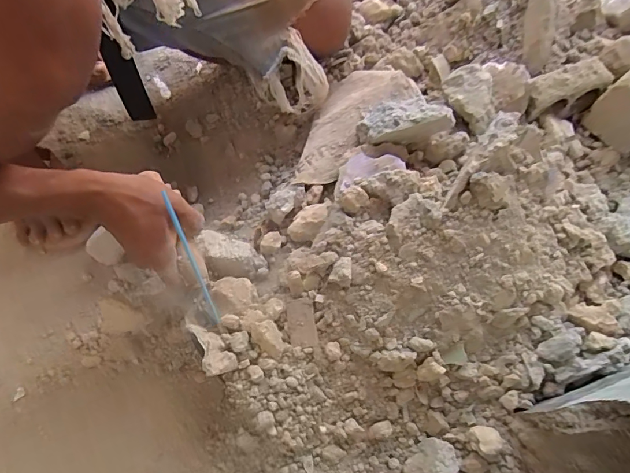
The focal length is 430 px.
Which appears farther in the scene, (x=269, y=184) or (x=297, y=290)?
(x=269, y=184)

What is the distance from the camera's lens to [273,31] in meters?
0.516

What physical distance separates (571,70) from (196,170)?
0.497 metres

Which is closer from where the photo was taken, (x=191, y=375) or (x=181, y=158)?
(x=191, y=375)

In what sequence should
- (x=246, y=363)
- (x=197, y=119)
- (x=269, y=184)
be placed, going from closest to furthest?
(x=246, y=363) → (x=269, y=184) → (x=197, y=119)

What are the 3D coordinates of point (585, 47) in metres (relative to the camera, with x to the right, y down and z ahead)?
(0.358, -0.248, 0.702)

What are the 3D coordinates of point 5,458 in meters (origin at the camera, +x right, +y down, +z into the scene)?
(-0.343, 0.245, 0.406)

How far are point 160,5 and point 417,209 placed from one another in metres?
0.270

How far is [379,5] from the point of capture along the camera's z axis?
2.125 feet

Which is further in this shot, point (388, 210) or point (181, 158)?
point (181, 158)

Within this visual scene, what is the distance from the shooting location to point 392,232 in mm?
423

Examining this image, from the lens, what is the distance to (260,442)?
15.26 inches

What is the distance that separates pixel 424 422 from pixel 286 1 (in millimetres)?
474

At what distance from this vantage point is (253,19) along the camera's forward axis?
50.2cm

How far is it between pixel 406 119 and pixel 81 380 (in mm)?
456

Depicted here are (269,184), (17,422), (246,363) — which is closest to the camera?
(246,363)

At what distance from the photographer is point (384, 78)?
0.569 meters

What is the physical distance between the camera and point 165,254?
399 mm

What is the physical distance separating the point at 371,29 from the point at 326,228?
1.048ft

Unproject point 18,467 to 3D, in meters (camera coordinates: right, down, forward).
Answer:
(-0.326, 0.253, 0.404)

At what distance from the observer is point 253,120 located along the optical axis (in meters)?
0.624

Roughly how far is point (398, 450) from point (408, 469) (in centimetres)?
2.2

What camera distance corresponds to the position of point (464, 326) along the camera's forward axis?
43.5 centimetres
